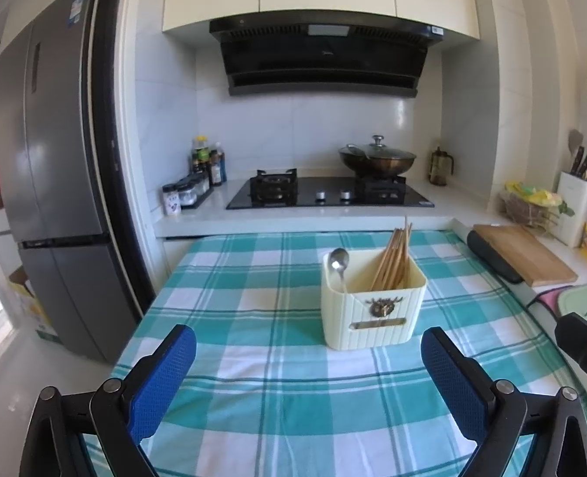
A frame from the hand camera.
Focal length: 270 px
(1) Is the point at (254, 35) more in the foreground than the point at (382, 311)?
Solution: No.
(2) How far does the point at (426, 261) sit from the point at (201, 106)?
Solution: About 122.7 centimetres.
(3) camera to the point at (206, 374) distance pls
Solution: About 38.4 centimetres.
(4) Measure the straight-line distance from the point at (254, 35) to the point at (382, 311).
Solution: About 107.8 centimetres.
(5) Is the separation between the point at (232, 75) and the camera under 40 centimetres?
Solution: No.
(6) Calculate the distance from the point at (206, 374) to the point at (232, 75).
Solution: About 114.0 centimetres.
